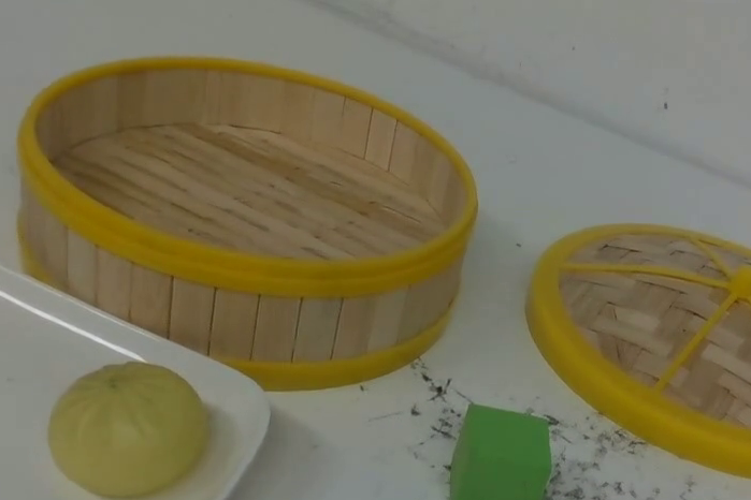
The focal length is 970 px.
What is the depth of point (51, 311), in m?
0.429
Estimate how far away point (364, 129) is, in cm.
57.4
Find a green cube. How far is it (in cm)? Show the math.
Position in the image: (502, 464)
Endpoints: (452, 458), (551, 477)
Span in the image = √((551 − 452)² + (477 − 458)²) = 101 px
Actual span ≈ 4.2 cm
Depth = focal length × actual span ÷ span in the image = 970 × 4.2 ÷ 101 = 40.3 cm
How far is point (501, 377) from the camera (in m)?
0.489
